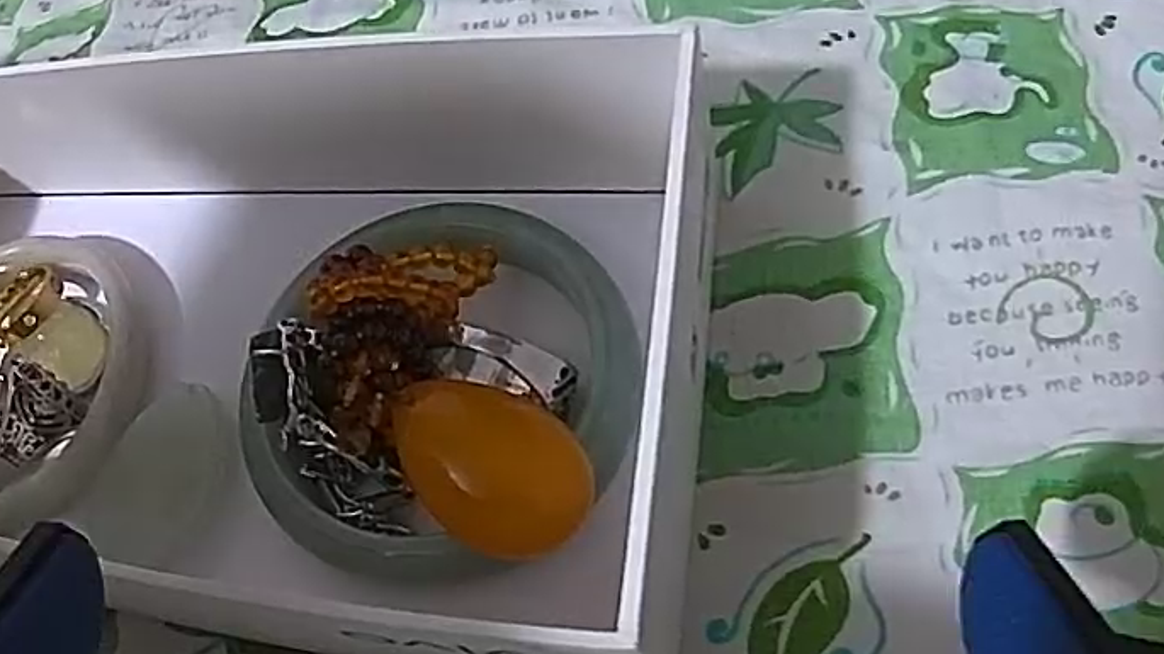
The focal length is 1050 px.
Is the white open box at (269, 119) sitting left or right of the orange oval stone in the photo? Left.
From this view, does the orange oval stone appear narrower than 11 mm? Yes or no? No.
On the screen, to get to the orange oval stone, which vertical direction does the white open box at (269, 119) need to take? Down.
